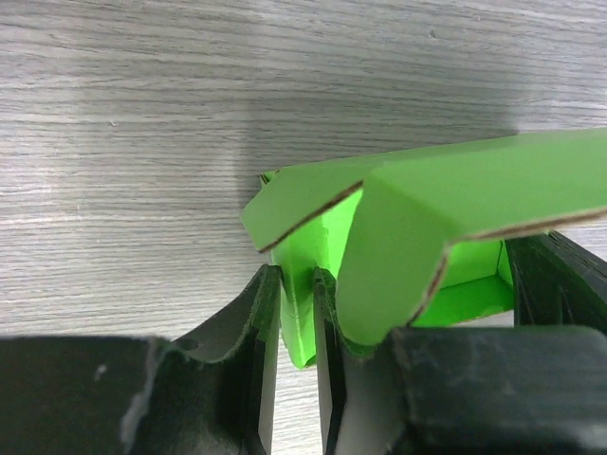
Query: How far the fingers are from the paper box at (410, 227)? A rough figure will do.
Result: 3 inches.
